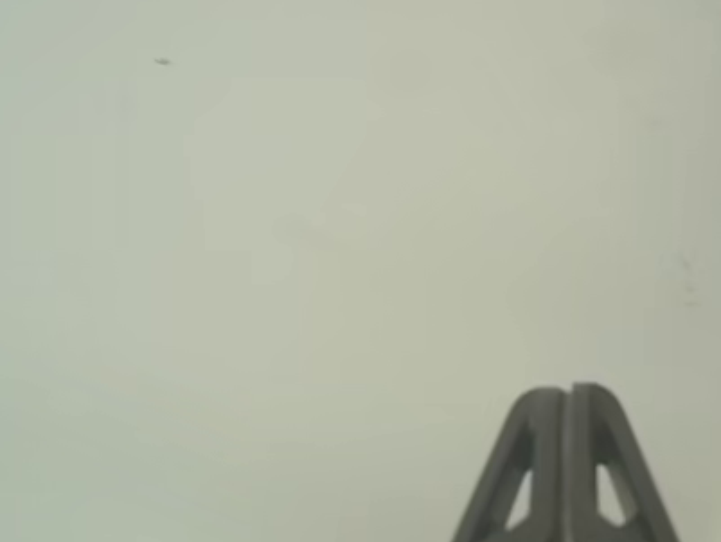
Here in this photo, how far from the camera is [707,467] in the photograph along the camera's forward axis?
0.70 m

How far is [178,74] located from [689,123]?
0.33 metres

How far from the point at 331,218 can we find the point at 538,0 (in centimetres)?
19.9

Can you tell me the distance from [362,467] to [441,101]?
289 millimetres

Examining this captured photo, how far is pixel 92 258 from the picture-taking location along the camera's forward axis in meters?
0.64

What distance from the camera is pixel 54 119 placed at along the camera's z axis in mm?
603

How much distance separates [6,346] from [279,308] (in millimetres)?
179

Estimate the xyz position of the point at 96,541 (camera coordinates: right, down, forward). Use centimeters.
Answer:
(-19.5, 20.6, 72.4)

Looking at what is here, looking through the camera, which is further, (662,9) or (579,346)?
(579,346)

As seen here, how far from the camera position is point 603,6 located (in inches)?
22.12

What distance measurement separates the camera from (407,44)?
576mm

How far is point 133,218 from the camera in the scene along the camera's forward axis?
62.6 cm

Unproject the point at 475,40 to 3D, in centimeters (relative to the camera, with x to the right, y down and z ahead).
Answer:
(7.4, -14.8, 57.3)

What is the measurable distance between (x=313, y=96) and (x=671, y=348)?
323 millimetres

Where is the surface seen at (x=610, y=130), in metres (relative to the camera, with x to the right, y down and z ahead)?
(0.170, -0.098, 0.592)

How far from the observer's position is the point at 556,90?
583mm

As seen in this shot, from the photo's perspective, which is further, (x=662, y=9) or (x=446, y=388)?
(x=446, y=388)

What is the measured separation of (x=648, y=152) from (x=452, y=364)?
214mm

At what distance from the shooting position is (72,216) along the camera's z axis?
0.63m

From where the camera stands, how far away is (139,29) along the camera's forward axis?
581mm
